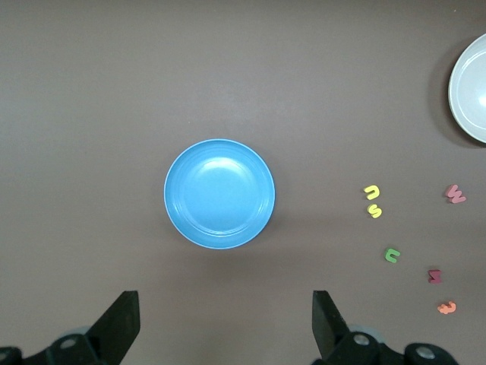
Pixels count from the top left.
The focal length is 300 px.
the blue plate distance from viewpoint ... 542 millimeters
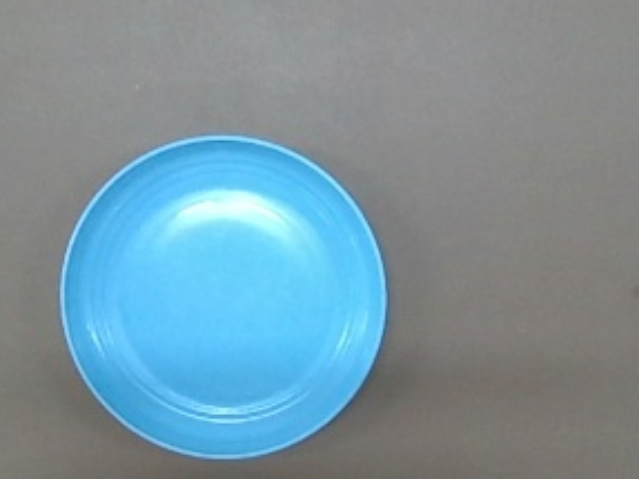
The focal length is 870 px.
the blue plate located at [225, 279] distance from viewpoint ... 542 millimeters
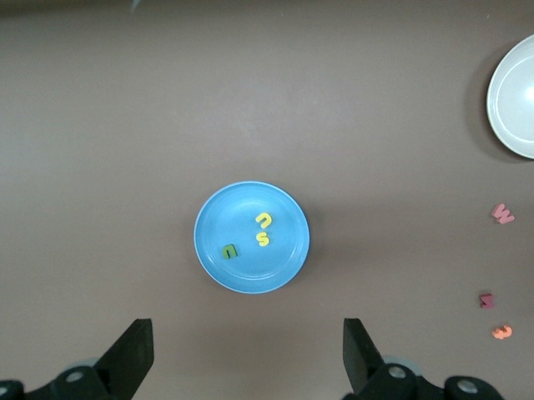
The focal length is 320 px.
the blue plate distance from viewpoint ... 577 millimeters
